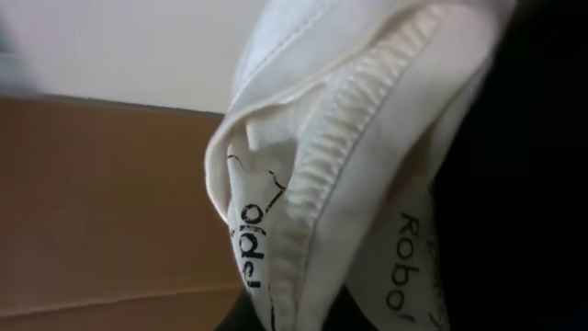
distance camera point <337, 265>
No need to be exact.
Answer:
approx. 9cm
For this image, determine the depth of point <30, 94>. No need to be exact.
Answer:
approx. 31cm
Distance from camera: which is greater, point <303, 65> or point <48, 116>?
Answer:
point <48, 116>
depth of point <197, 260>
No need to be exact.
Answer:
approx. 35cm
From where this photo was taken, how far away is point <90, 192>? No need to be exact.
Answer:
approx. 32cm
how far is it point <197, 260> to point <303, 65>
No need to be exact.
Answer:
approx. 31cm
